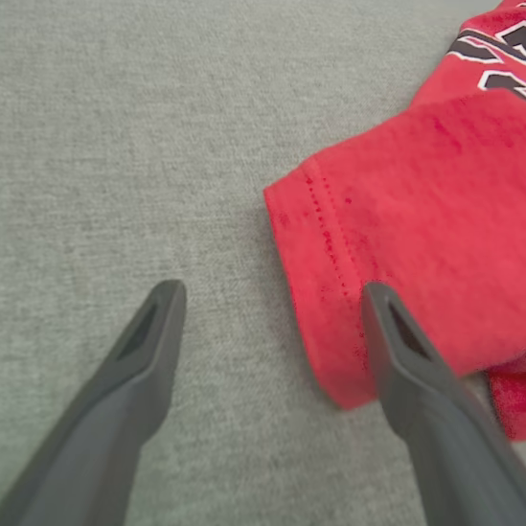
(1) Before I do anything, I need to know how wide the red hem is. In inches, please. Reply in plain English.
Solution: The width across the red hem works out to 0.7 inches.
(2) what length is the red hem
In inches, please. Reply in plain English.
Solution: The maximum extent of the red hem is roughly 2.6 inches.
